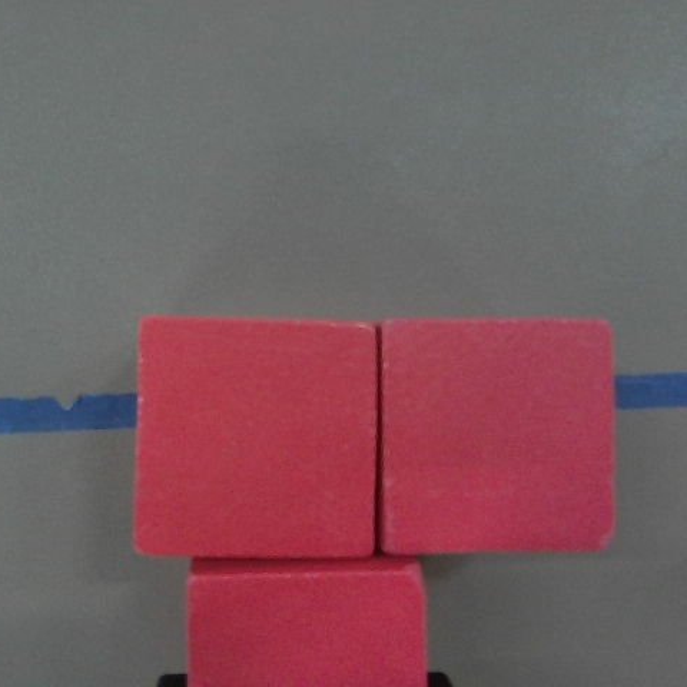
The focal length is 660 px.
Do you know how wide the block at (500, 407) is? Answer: Around 5.0 cm.
